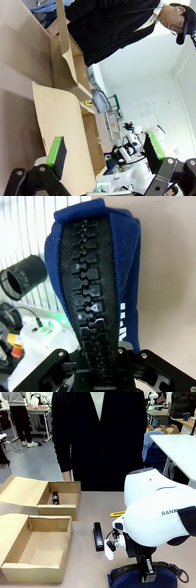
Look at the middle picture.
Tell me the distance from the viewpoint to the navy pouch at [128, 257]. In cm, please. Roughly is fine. Around 7 centimeters.
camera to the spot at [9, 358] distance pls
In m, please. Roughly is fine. Around 0.62 meters.
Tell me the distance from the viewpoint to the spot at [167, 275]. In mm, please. Around 134 millimeters.
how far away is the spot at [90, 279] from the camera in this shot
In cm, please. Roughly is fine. Around 6 centimeters.
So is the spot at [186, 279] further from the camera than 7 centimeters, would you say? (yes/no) Yes.
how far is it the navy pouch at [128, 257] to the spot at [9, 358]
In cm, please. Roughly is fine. Around 81 centimeters.
